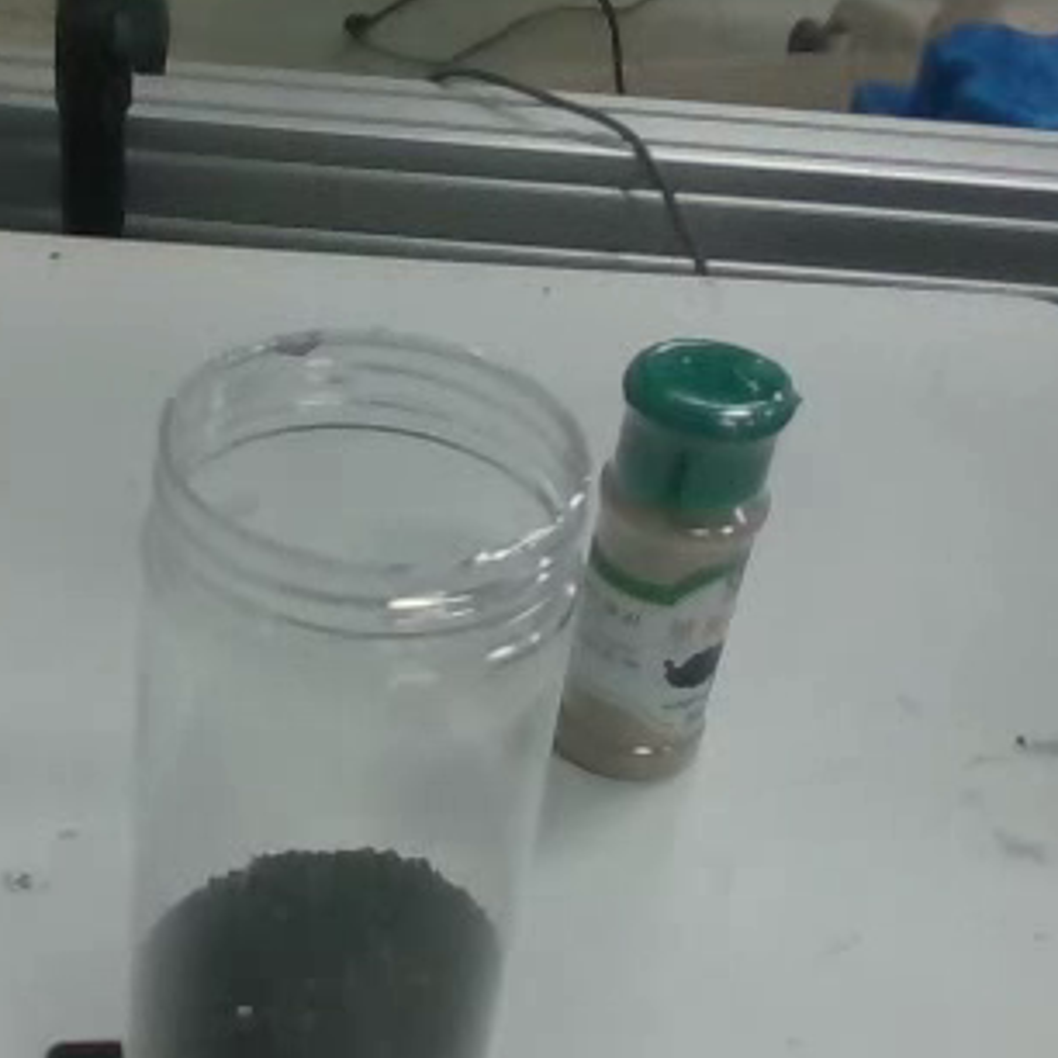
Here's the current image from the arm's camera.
Operator: Suppose something hits the green cap located at (710, 402) on the side opposite the jar located at (375, 503). Does the green cap located at (710, 402) move right or left in the image?
Robot: Left.
Operator: Would nudging the camera leftward bring the green cap located at (710, 402) closer to the middle of the view?
Robot: No.
